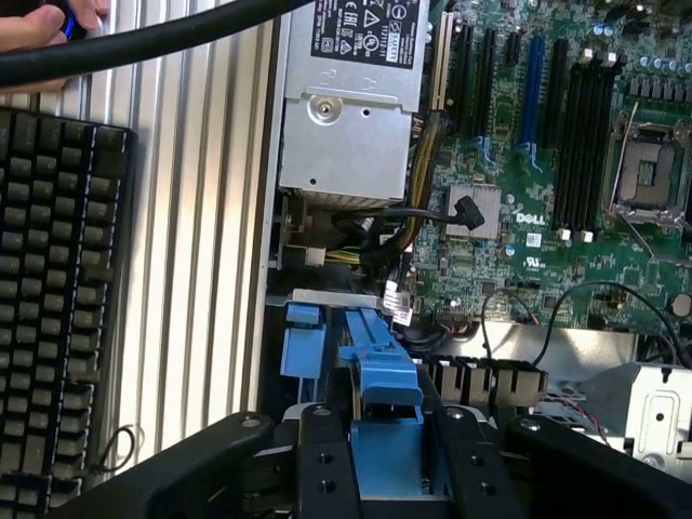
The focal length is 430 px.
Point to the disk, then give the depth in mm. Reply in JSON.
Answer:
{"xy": [378, 373], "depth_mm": 119}

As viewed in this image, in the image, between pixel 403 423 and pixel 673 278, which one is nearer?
pixel 403 423

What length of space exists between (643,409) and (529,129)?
0.23m

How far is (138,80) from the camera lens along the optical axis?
0.36 meters

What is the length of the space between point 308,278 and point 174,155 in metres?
0.20

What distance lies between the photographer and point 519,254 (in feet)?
1.23

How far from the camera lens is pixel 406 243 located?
29.3 centimetres

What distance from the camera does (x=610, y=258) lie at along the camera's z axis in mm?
382

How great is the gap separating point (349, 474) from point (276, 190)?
15.4 cm

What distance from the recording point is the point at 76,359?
0.34 metres

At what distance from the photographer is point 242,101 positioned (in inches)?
14.45

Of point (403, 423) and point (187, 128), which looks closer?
point (403, 423)

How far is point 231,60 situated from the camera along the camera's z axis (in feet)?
1.19

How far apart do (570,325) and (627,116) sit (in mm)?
192

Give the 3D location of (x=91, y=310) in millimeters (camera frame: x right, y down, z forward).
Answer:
(-204, 38, 339)

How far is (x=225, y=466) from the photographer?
93 mm

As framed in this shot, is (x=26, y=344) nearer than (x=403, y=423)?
No

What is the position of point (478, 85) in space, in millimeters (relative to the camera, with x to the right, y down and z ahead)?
(112, -151, 357)
